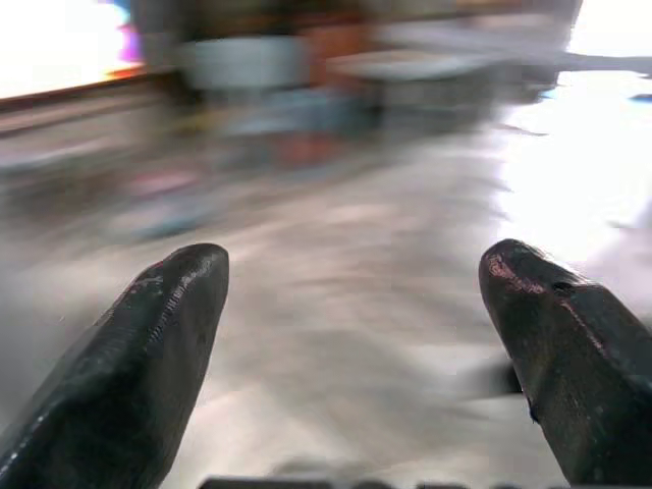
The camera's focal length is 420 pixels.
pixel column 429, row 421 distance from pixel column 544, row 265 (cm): 91.1
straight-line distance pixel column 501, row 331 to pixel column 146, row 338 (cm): 7.0
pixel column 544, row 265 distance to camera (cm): 8.1
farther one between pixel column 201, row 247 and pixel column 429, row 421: pixel column 429, row 421
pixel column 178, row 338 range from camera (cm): 6.9
